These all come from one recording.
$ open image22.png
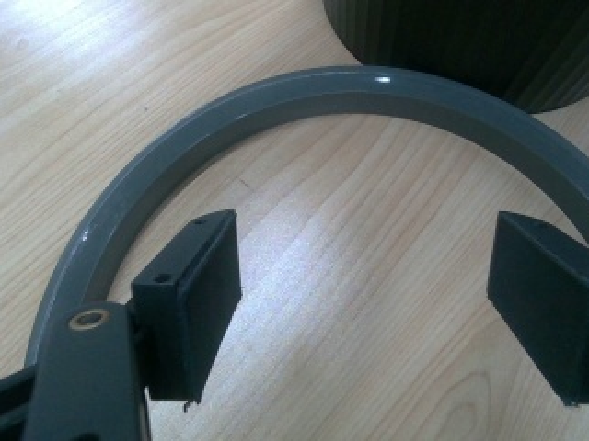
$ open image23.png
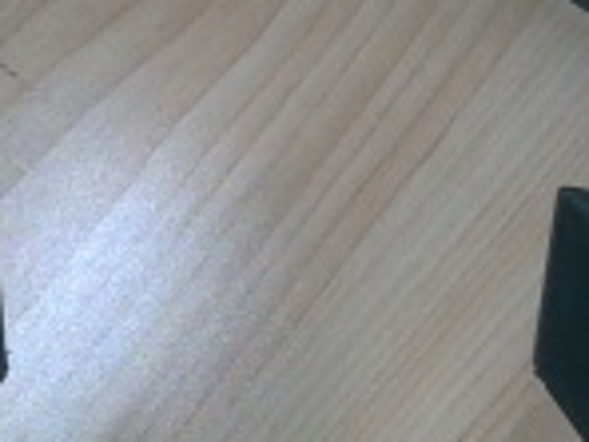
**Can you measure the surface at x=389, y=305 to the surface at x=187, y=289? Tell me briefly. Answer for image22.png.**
Around 11.5 cm, point to point.

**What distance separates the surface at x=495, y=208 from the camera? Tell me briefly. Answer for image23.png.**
18.3 cm from the camera.

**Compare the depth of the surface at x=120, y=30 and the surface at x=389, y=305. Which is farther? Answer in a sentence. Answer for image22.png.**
The surface at x=120, y=30 lies farther out.

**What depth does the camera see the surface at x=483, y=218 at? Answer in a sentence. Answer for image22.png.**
It's about 18.4 cm away.

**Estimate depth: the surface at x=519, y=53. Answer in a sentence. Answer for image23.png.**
The depth is 19.7 cm.

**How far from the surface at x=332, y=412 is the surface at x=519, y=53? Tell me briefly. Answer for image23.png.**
roughly 9.0 cm

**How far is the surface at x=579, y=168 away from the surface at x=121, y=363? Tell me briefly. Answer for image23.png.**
Looks like 10.3 cm.

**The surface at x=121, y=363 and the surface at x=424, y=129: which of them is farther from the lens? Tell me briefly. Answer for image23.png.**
Looks like the surface at x=424, y=129.

